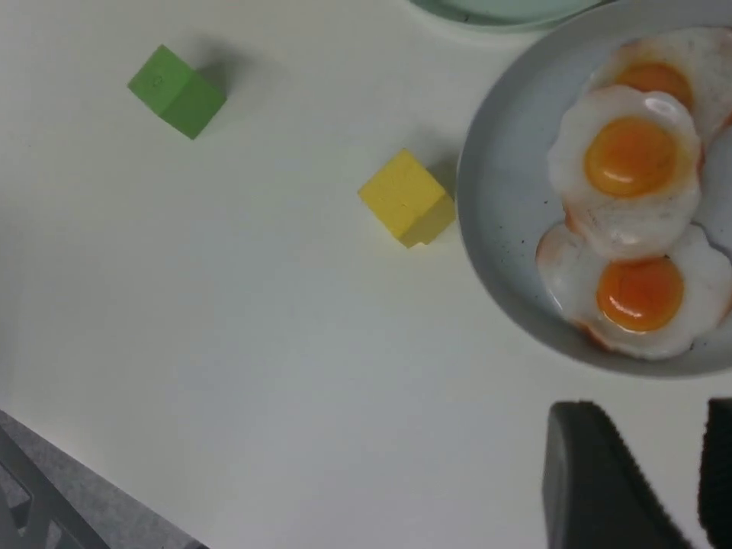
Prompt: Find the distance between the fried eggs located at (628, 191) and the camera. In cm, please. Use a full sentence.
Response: The fried eggs located at (628, 191) appears at a camera distance of 32.1 cm.

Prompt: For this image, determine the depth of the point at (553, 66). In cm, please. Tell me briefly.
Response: The point at (553, 66) is at a depth of 36.1 cm.

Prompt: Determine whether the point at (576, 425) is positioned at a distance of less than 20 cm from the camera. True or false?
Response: true

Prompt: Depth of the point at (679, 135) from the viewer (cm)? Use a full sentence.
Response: Relative to the camera, the point at (679, 135) sits at a depth of 32.0 cm.

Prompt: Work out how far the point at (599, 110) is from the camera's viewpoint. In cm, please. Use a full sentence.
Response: From the viewpoint of this photo, the point at (599, 110) is 33.5 cm away.

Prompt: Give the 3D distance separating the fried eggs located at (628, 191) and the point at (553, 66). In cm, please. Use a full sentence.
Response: Measured point to point, the fried eggs located at (628, 191) and the point at (553, 66) are 8.4 cm apart.

